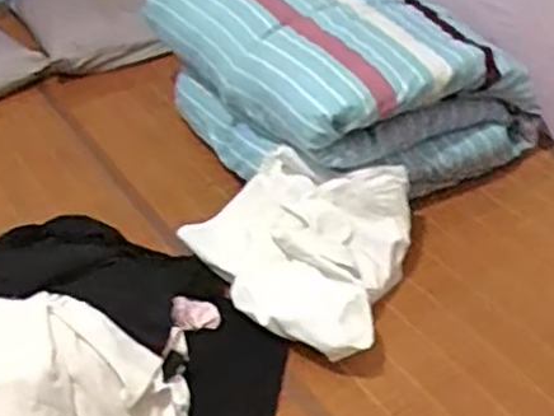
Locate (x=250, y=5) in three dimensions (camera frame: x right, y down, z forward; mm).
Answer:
(-48, -371, 1487)

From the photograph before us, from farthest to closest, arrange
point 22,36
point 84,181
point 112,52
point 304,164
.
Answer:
point 22,36, point 112,52, point 84,181, point 304,164

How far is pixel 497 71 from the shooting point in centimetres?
139.2

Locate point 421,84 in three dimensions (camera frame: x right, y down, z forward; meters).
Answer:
(0.230, -0.197, 1.292)

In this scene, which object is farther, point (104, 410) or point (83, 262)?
point (83, 262)

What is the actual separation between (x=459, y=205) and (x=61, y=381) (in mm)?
832

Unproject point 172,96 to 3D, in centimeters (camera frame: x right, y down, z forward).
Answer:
(-24.1, -25.7, 185.9)

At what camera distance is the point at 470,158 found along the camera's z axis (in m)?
1.436

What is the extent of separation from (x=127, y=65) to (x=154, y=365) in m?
1.140

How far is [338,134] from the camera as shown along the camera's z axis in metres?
1.282

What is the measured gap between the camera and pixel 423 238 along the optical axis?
1415mm

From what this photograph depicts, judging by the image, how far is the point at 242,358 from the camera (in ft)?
3.879

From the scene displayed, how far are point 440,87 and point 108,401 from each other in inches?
28.51

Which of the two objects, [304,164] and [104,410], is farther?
[304,164]

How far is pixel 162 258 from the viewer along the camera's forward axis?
134.9 centimetres

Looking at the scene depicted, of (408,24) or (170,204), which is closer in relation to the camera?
(408,24)

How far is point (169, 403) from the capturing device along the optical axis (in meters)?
1.023

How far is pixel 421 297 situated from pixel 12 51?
1.287m

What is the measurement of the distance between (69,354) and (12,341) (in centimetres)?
7.4

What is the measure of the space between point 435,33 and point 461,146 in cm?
20.6

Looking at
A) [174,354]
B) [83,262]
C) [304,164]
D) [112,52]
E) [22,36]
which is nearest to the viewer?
[174,354]

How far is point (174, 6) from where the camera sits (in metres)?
1.537

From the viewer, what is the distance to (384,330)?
1.217m
